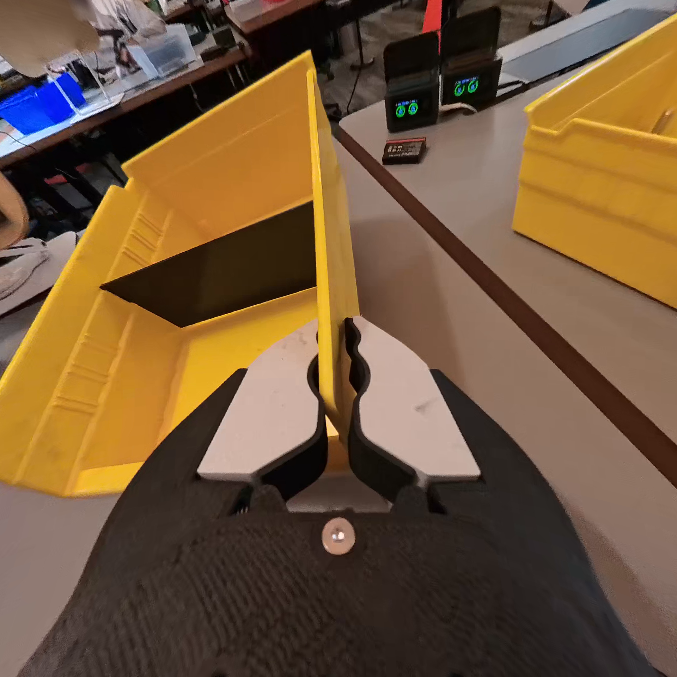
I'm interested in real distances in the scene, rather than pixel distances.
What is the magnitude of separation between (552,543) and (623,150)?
230mm

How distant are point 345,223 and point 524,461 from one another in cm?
18.7

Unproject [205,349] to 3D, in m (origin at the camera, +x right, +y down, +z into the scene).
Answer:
(-0.121, 0.010, 0.259)

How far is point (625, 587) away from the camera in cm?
13.6

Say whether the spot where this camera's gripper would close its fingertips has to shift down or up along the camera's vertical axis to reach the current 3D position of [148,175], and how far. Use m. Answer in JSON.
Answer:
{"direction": "up", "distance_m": 0.153}

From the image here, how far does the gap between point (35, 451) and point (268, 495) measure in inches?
7.96

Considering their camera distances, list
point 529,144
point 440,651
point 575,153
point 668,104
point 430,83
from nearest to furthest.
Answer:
point 440,651
point 575,153
point 529,144
point 668,104
point 430,83

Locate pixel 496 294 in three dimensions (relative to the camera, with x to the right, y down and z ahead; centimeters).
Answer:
(13.6, -3.7, 24.3)

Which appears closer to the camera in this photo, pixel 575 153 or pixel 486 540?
pixel 486 540

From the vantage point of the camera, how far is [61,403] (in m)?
0.19

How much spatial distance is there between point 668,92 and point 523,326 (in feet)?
0.91

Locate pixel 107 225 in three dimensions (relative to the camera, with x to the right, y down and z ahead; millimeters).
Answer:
(-200, -98, 246)

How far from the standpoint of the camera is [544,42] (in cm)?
48.9

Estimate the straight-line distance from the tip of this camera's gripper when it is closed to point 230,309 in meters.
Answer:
0.15

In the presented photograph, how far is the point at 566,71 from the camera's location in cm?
42.6

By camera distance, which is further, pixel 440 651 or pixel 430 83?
pixel 430 83

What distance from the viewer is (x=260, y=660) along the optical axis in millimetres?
38

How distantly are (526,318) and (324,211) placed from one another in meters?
0.18

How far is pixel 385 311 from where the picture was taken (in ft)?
0.85

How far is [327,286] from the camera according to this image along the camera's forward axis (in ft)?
0.38

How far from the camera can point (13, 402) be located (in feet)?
0.55

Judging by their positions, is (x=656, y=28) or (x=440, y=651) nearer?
(x=440, y=651)

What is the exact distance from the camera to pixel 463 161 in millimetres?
360

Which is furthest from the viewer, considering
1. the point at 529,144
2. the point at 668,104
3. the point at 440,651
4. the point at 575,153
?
the point at 668,104

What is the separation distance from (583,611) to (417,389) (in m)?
0.05

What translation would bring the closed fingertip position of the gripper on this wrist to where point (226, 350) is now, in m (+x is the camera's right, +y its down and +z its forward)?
(-0.098, 0.019, 0.104)

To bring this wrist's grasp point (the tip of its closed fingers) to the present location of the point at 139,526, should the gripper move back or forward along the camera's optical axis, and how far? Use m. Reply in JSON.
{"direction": "back", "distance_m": 0.090}
